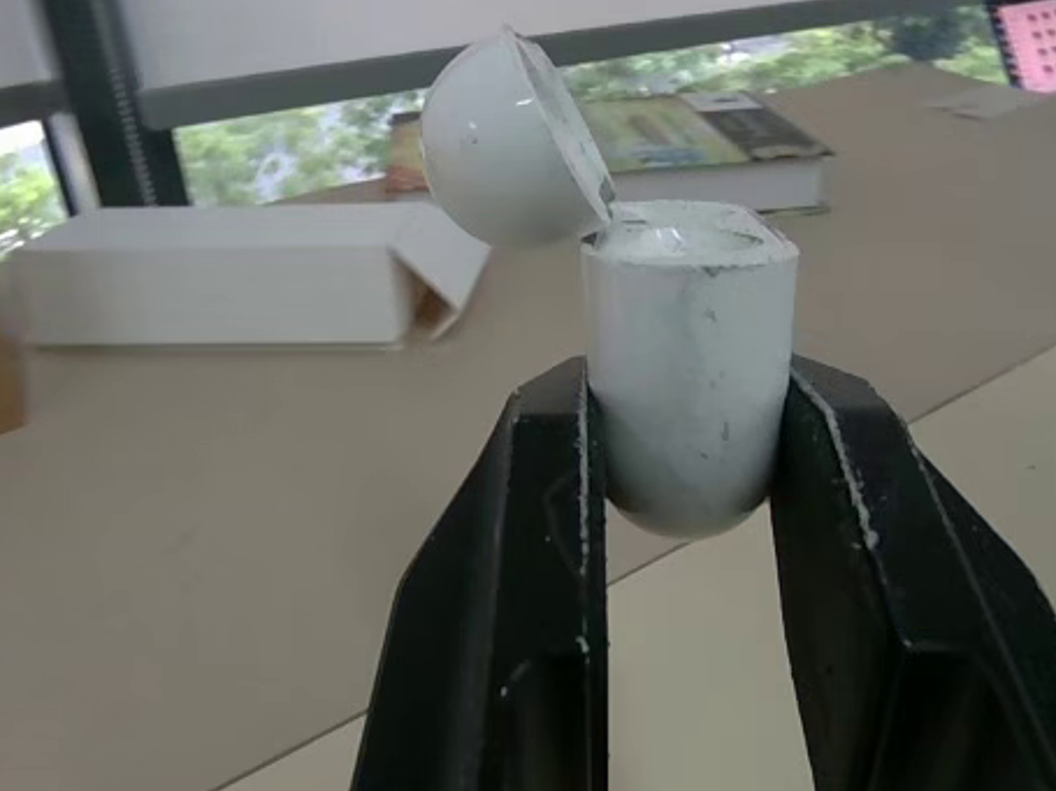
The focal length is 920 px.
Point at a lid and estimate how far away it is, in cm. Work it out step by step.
Position in the image: (511, 161)
Edge pixels: (458, 56), (550, 240)
Apparent size = √((550 − 458)² + (240 − 56)²) = 206 px
Real size ≈ 2.1 cm
Depth = focal length × real size / apparent size = 920 × 2.1 / 206 = 9.4 cm
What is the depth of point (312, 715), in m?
0.253
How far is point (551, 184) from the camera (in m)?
0.092
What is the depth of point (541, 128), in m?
0.089
